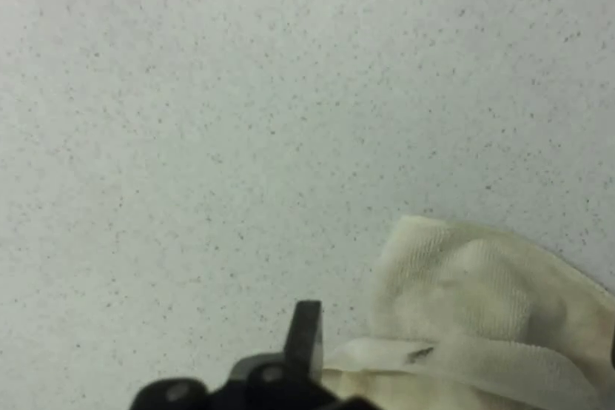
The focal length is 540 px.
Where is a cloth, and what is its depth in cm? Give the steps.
Location: (478, 361)
Edges: (371, 285), (598, 405)
Size in the image = √((598 - 371)² + (405 - 285)²) = 257 px
Physical size ≈ 13.5 cm
Distance from the camera = focal length × physical size / size in the image = 540 × 13.5 / 257 = 28.4 cm
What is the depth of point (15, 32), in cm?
31.6
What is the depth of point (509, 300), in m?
0.300
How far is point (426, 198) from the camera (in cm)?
29.8
